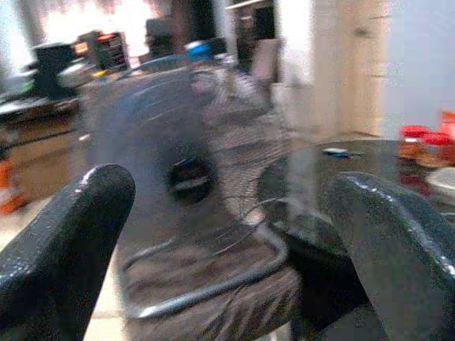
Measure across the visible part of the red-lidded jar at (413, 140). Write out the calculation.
True span ~ 11.1 cm
Edges: (412, 158), (415, 125)
Span in pixels = sqrt((415 - 412)**2 + (158 - 125)**2) = 33 px
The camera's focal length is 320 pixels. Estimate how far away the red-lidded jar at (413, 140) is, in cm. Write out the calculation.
Distance = focal length * true span / span in pixels = 320 * 11.1 / 33 = 107.6 cm
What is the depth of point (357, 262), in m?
0.091
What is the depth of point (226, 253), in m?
0.821
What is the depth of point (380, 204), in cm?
7.6
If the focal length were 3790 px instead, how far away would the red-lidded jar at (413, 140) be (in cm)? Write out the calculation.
Distance = focal length * true span / span in pixels = 3790 * 11.1 / 33 = 1274.8 cm
